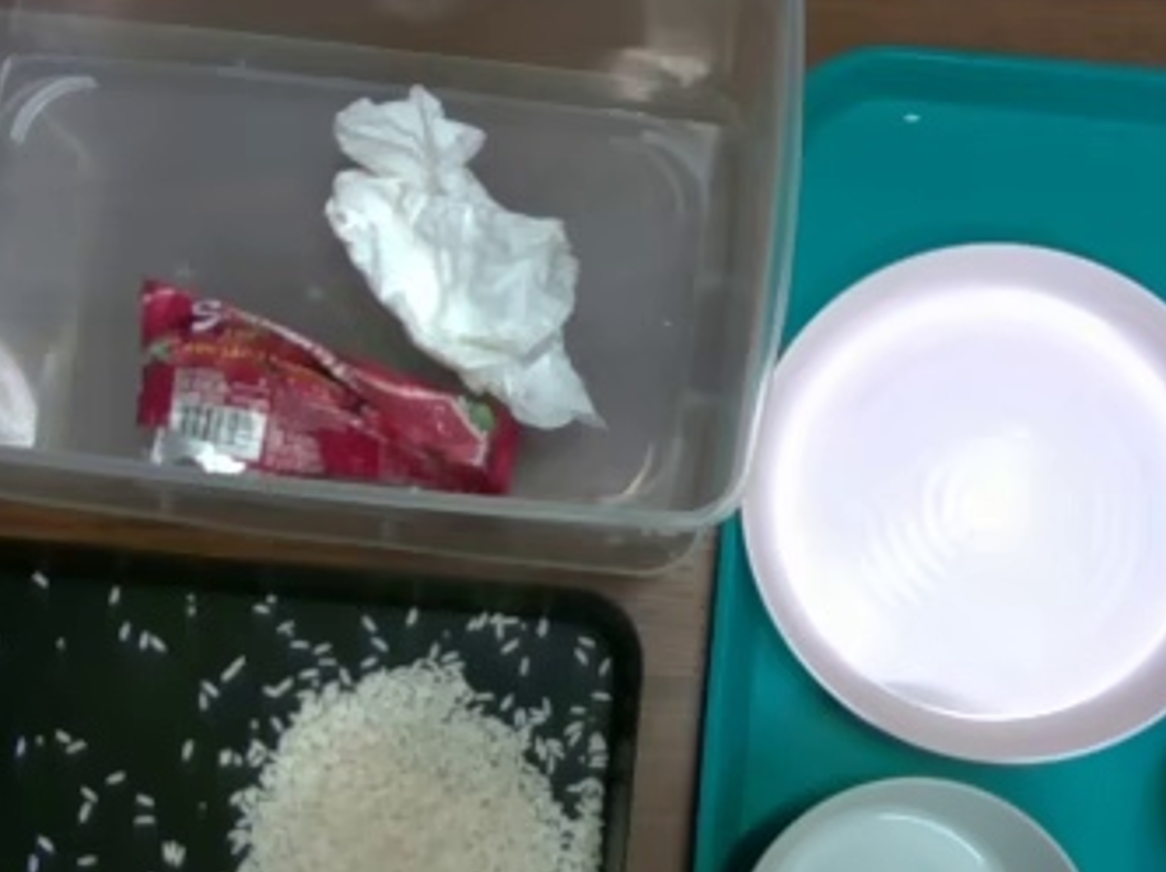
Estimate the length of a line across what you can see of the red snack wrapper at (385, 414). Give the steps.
Physical size ≈ 13.0 cm
Edges: (144, 369), (516, 439)
Size in pixels = √((516 - 144)² + (439 - 369)²) = 379 px
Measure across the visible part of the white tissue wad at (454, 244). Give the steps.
Physical size ≈ 13.6 cm
Edges: (342, 112), (598, 413)
Size in pixels = √((598 - 342)² + (413 - 112)²) = 395 px
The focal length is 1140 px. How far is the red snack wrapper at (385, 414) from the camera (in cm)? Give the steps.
Depth = focal length × physical size / size in pixels = 1140 × 13.0 / 379 = 39.1 cm
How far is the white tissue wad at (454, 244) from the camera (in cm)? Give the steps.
Depth = focal length × physical size / size in pixels = 1140 × 13.6 / 395 = 39.3 cm
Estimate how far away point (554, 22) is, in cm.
38.7
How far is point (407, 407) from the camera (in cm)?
40.1
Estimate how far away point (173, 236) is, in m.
0.43
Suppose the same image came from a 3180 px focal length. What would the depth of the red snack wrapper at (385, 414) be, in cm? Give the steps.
Depth = focal length × physical size / size in pixels = 3180 × 13.0 / 379 = 109.1 cm
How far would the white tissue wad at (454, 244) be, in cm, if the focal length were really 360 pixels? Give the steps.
Depth = focal length × physical size / size in pixels = 360 × 13.6 / 395 = 12.4 cm
